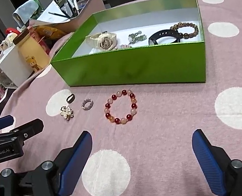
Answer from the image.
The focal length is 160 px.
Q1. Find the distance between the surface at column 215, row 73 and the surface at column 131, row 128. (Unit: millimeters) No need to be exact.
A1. approximately 155mm

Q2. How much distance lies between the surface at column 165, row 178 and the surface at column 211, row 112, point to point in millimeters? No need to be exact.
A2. approximately 103mm

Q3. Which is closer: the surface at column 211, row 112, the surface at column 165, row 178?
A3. the surface at column 165, row 178

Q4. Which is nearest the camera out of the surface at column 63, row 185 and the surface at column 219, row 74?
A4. the surface at column 63, row 185

